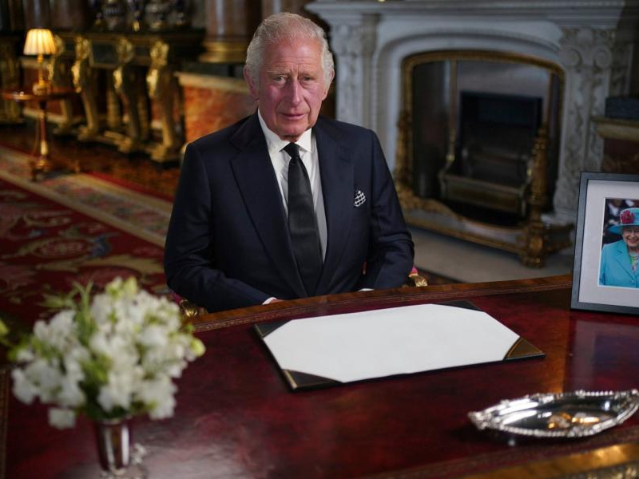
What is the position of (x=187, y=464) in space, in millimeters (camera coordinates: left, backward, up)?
(189, -1106, -322)

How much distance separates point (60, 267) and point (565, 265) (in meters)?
2.98

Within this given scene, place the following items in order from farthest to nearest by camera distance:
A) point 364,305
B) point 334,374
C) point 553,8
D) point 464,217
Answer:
point 464,217 > point 553,8 > point 364,305 > point 334,374

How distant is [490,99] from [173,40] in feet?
12.4

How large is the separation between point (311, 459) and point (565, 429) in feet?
1.29

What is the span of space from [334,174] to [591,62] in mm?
2456

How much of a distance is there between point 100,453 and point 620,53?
3776mm

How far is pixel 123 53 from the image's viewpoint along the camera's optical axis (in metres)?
8.13

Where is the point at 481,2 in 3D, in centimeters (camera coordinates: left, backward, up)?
(-94, -448, 138)

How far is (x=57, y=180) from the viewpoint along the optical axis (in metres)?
7.28

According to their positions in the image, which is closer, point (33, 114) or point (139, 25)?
point (139, 25)

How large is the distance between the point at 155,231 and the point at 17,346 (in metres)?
4.61

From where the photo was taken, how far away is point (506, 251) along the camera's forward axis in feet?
15.7

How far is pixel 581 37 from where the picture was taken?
4070 millimetres

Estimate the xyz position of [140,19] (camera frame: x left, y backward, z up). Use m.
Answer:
(2.05, -8.85, 2.52)

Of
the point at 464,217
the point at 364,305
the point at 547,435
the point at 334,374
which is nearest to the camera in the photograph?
the point at 547,435

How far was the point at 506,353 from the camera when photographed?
1456mm

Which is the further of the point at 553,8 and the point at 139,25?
the point at 139,25

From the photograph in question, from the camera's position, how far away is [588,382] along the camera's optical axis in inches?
53.4

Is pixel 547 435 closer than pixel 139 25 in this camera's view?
Yes

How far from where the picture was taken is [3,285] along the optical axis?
4.30 meters

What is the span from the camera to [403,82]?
5.44m

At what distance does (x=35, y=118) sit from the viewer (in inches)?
457
